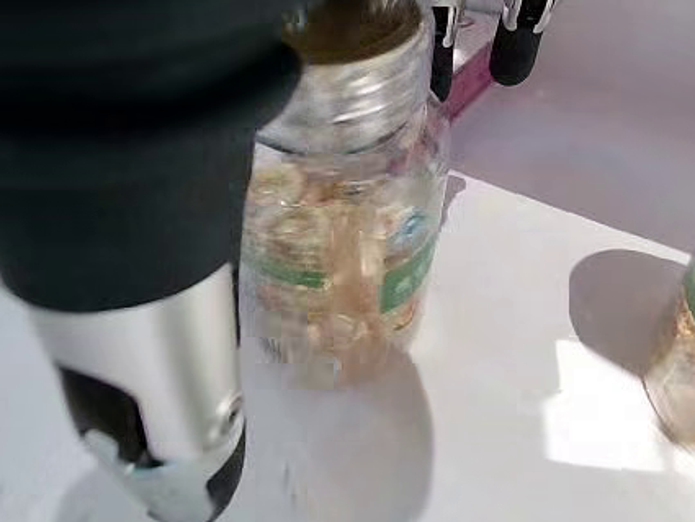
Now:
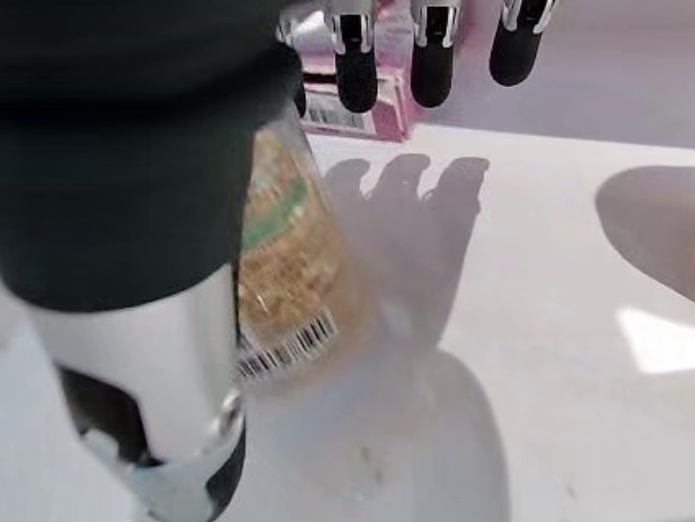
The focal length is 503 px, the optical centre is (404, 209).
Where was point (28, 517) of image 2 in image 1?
out of view
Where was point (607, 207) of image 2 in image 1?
[578, 285]
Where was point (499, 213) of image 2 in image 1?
[476, 267]
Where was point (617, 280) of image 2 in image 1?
[567, 363]
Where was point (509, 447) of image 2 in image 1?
[420, 504]
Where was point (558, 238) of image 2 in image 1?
[524, 305]
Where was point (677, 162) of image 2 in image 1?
[660, 255]
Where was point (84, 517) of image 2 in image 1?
[27, 472]
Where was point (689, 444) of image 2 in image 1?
out of view
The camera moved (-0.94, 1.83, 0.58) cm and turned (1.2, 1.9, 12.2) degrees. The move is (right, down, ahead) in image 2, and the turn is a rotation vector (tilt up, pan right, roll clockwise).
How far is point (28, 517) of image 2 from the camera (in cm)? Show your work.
Same point in image 1: out of view, so can't triangulate
Depth by eye ≈ 13.7 cm
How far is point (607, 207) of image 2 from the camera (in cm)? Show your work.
Same point in image 1: (578, 285)
Lens distortion: small
Without the rotation = (578, 285) rotated by (-1.2, -1.9, -12.2) degrees = (573, 258)
Disparity in y = 258 - 207 = 51 px
Pixels from centre = 258 - 209 = 49 px
Depth = (focal length * move down - pixels from centre * move ahead) / disparity = (503 * 1.83 - 49 * 0.58) / 51 = (920.49 - 28.42) / 51 = 892.07 / 51 = 17.5 cm
